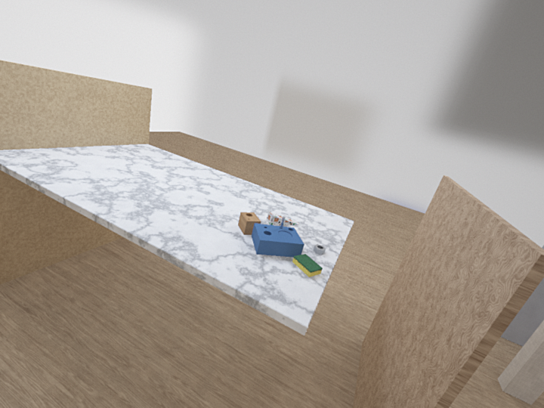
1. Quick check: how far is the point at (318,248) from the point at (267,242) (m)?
0.219 meters
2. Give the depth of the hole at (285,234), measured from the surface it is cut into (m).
0.003 meters
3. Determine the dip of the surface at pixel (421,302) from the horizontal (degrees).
90°
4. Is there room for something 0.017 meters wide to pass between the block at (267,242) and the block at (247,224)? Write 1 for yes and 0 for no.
0
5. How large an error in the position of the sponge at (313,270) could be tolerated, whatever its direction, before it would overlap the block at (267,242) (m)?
0.011 meters
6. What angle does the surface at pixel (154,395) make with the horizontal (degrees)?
0°
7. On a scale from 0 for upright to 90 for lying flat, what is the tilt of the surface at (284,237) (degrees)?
87°
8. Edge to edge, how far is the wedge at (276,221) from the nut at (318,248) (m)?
0.188 meters
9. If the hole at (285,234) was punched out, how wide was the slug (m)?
0.054 meters
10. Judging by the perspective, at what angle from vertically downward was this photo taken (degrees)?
70°
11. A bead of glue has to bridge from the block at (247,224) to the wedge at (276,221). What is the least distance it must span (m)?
0.088 meters
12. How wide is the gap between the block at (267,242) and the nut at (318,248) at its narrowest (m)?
0.074 meters
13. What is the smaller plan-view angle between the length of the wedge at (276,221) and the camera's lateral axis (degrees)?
25°
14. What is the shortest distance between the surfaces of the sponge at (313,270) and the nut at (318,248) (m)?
0.081 meters
